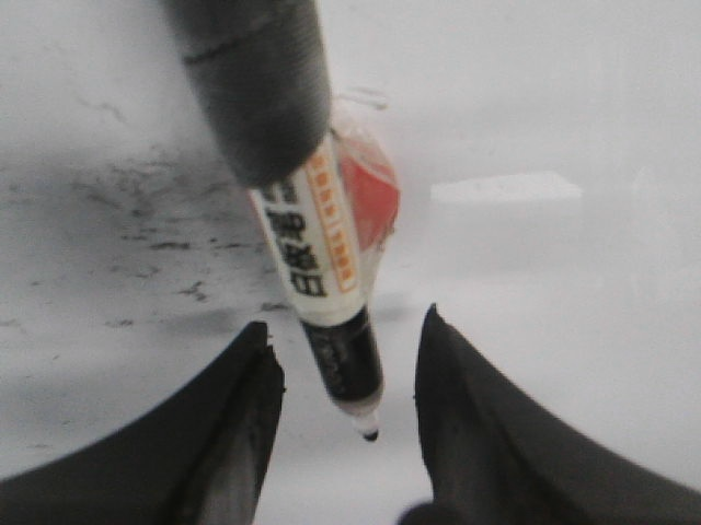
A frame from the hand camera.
Question: How far laterally do the gripper fingers have to travel to be aligned with the marker at (305, 213)?
Answer: Left: 7 mm.

